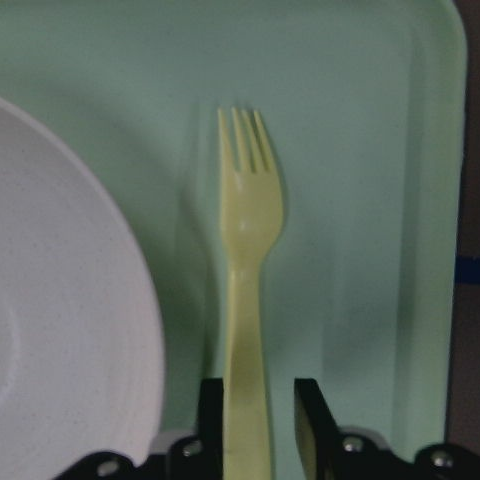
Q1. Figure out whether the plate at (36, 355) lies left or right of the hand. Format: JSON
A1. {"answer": "left"}

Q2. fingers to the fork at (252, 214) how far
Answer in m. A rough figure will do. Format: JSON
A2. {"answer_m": 0.07}

